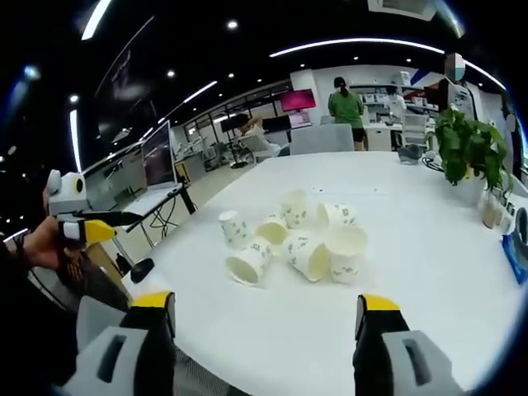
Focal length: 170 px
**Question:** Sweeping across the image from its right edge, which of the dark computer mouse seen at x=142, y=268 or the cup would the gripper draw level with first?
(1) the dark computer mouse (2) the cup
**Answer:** (2)

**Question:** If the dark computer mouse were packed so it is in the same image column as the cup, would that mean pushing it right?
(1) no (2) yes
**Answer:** (2)

